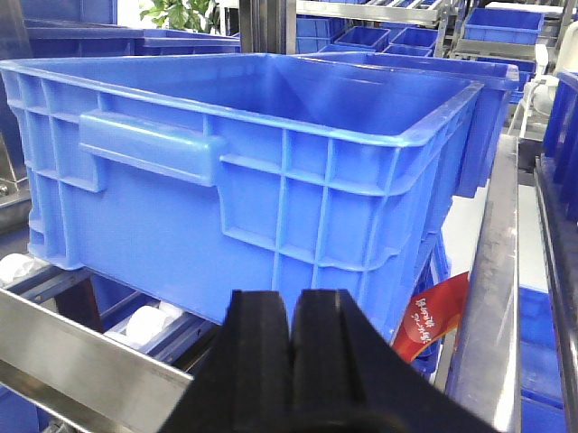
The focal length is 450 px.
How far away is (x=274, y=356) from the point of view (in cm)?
8.6

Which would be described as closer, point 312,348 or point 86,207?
point 312,348

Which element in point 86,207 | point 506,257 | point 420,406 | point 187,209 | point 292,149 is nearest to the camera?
point 420,406

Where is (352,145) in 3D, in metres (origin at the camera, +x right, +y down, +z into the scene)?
(0.031, -0.028, 0.224)

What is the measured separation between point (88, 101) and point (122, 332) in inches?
6.21

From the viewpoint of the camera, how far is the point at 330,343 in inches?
3.59

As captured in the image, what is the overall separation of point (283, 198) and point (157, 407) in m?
0.156

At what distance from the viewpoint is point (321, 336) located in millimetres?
93

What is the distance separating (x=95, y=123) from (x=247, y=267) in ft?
0.426

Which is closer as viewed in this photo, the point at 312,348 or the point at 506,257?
the point at 312,348

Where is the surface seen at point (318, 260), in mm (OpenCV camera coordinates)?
(17, 32, 257)

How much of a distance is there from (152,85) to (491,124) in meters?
0.418

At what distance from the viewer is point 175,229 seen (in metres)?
0.304

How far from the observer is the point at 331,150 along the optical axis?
0.223 meters

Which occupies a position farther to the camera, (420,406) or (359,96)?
(359,96)

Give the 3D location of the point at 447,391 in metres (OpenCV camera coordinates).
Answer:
(0.098, 0.117, 0.287)

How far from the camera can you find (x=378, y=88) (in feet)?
2.030

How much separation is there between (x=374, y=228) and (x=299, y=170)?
1.97 inches

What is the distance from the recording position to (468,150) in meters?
0.613

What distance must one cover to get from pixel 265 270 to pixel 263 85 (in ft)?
1.503

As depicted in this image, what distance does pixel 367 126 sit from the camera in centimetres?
64.7

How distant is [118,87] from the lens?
28.5 centimetres

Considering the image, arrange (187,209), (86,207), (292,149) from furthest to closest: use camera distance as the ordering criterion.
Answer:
1. (86,207)
2. (187,209)
3. (292,149)
